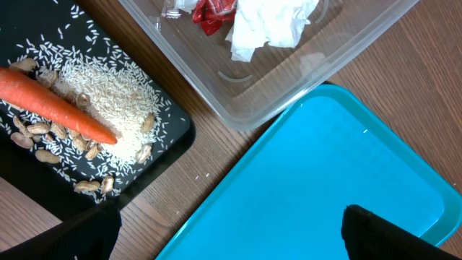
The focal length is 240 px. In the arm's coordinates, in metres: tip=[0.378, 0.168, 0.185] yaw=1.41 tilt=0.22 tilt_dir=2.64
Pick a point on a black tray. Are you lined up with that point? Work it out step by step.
Black tray: at (32, 18)
Going straight down, the gripper lands at: (219, 120)
Error right in the picture ~ -0.188 m
Error up in the picture ~ 0.107 m
Picture right, in the arm's axes = (cos(yaw), sin(yaw)) = (cos(1.41), sin(1.41)) = (0.160, 0.987)
Picture up, in the arm's axes = (-sin(yaw), cos(yaw)) = (-0.987, 0.160)
Move = error right * picture right + error up * picture up = -0.188 * (0.160, 0.987) + 0.107 * (-0.987, 0.160) = (-0.136, -0.168) m
Goal = tip + move = (0.378, 0.168) + (-0.136, -0.168) = (0.242, 0.000) m
Length of the move = sqrt((-0.136)**2 + (-0.168)**2) = 0.216 m
Lined up (within 0.02 m)? 0.216 >= 0.02, so no
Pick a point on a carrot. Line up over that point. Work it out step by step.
Carrot: at (23, 92)
Going straight down, the gripper lands at: (219, 120)
Error right in the picture ~ -0.190 m
Error up in the picture ~ 0.035 m
Picture right, in the arm's axes = (cos(yaw), sin(yaw)) = (cos(1.41), sin(1.41)) = (0.160, 0.987)
Picture up, in the arm's axes = (-sin(yaw), cos(yaw)) = (-0.987, 0.160)
Move = error right * picture right + error up * picture up = -0.190 * (0.160, 0.987) + 0.035 * (-0.987, 0.160) = (-0.065, -0.182) m
Goal = tip + move = (0.378, 0.168) + (-0.065, -0.182) = (0.313, -0.014) m
Length of the move = sqrt((-0.065)**2 + (-0.182)**2) = 0.193 m
Lined up to begin with (within 0.02 m)? 0.193 >= 0.02, so no
